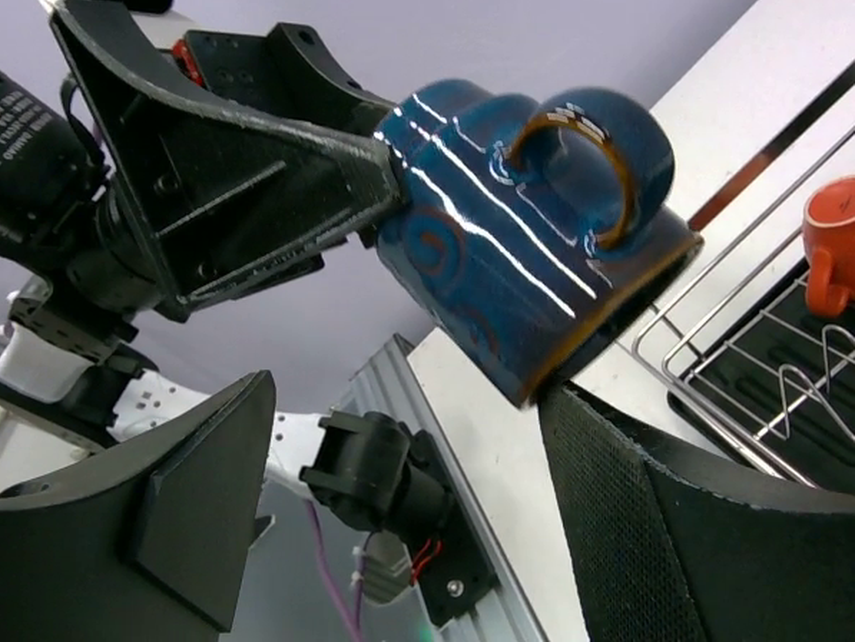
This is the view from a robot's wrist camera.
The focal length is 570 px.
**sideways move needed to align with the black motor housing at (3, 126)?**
Maybe 16.7 centimeters to the left.

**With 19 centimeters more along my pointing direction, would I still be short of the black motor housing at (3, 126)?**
No.

